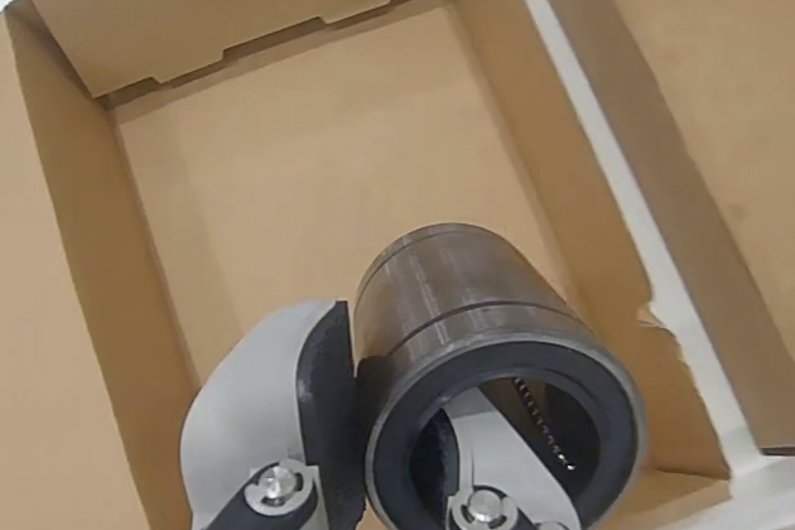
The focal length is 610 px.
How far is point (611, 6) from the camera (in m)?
0.258
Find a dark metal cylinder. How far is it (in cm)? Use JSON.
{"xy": [453, 311], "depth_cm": 12.5}
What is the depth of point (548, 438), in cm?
13.9
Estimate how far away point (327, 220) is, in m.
0.317
